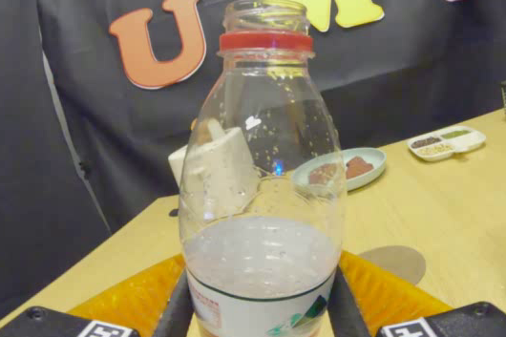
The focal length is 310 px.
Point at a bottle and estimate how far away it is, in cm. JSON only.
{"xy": [263, 173], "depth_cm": 9.8}
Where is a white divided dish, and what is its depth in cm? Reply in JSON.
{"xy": [459, 137], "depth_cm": 57.3}
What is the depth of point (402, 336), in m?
0.064
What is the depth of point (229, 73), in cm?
10.6
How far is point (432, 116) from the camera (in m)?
0.775
